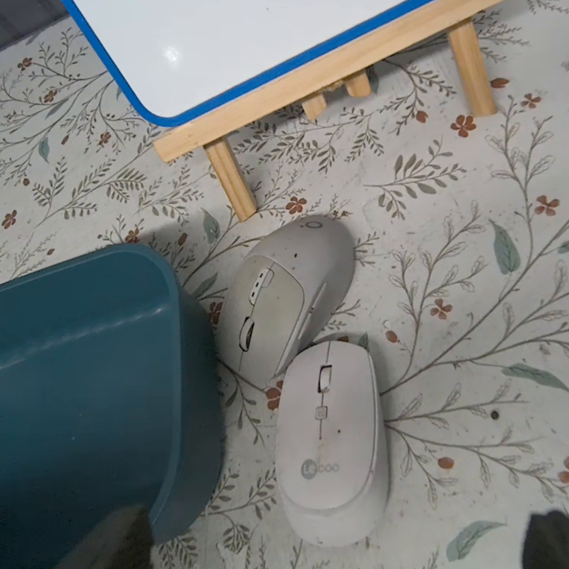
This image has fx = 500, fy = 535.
<question>Determine whether the pinkish-white mouse is wider than 10 centimeters.</question>
<answer>no</answer>
